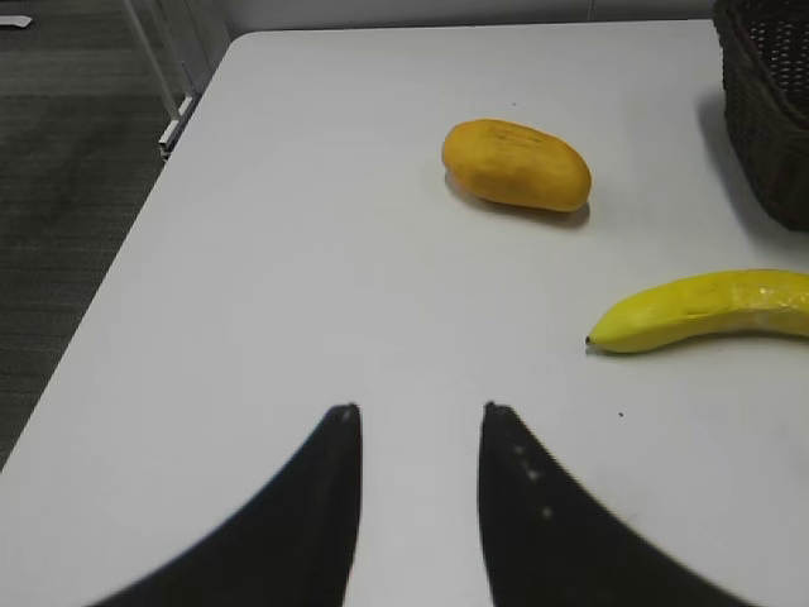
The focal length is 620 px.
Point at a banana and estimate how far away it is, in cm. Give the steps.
Position in the image: (702, 310)
Edge pixels: (694, 276), (700, 336)
Apparent size = √((700 - 694)² + (336 - 276)²) = 60 px
Physical size ≈ 3.6 cm
Depth = focal length · physical size / apparent size = 620 · 3.6 / 60 = 37.2 cm
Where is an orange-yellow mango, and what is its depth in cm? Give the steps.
Position in the image: (517, 166)
Edge pixels: (441, 152), (591, 177)
Apparent size = √((591 - 441)² + (177 - 152)²) = 152 px
Physical size ≈ 10.6 cm
Depth = focal length · physical size / apparent size = 620 · 10.6 / 152 = 43.2 cm
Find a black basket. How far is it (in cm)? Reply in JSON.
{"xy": [767, 103], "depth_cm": 38.5}
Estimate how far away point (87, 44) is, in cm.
210.3
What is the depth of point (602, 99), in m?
0.535
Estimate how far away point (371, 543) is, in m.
0.317
